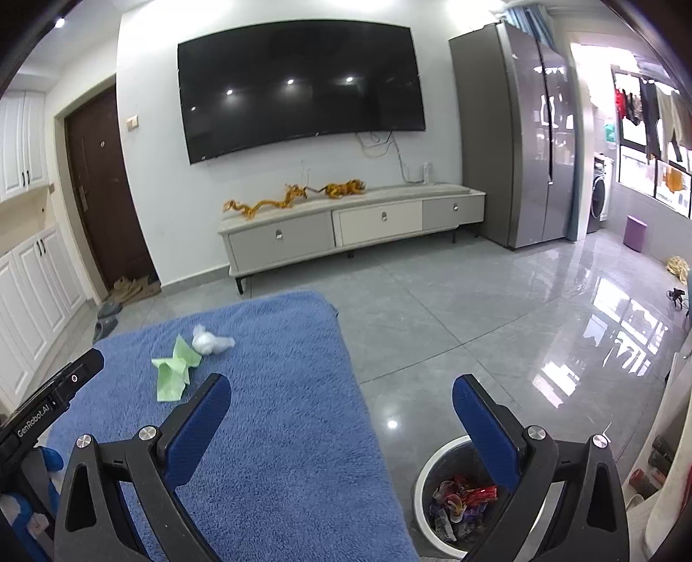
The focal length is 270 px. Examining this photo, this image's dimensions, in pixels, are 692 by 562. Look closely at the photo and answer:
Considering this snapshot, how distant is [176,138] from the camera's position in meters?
1.150

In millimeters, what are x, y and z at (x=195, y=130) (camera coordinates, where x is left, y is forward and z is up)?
(844, 1119, 986)

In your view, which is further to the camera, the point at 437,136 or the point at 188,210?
the point at 437,136

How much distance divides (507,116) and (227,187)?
73.91 inches

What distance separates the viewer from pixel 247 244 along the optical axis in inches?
54.14

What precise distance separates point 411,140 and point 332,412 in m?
1.908

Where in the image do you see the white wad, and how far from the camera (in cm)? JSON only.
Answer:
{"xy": [212, 343], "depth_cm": 36.3}

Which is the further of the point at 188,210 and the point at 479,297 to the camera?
the point at 188,210

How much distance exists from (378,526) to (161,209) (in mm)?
1849

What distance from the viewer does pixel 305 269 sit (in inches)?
66.38

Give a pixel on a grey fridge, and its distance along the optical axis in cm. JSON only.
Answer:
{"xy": [515, 143], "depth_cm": 122.1}

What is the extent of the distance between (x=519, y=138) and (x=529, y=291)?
0.989 metres

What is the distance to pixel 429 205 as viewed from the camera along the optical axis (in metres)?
1.599

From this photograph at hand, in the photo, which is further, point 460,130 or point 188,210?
point 460,130

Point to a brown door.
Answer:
(104,190)

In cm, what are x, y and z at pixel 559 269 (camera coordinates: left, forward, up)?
(-151.7, 139.0, 22.7)

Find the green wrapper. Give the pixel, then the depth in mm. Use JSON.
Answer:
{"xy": [174, 374], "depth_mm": 304}

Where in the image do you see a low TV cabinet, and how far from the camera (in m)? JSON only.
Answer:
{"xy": [346, 225], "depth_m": 1.512}

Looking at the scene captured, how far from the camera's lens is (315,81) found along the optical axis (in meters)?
1.178

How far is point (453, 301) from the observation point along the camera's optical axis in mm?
1227

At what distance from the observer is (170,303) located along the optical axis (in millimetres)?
1531

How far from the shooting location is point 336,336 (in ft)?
1.289

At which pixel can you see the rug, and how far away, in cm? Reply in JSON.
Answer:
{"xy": [281, 411], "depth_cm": 28.5}
